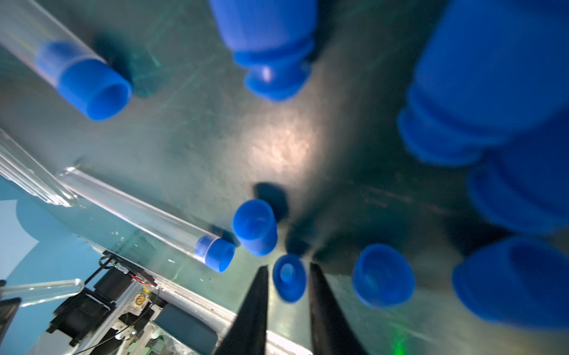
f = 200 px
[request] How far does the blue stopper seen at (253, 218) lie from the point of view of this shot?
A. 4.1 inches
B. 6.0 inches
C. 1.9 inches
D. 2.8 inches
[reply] D.
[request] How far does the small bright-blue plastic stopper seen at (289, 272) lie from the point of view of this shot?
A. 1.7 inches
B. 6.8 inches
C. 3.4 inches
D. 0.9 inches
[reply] C.
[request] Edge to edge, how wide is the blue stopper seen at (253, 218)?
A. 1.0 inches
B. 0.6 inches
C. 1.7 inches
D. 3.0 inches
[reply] B.
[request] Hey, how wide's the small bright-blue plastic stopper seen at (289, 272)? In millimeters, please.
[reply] 14 millimeters
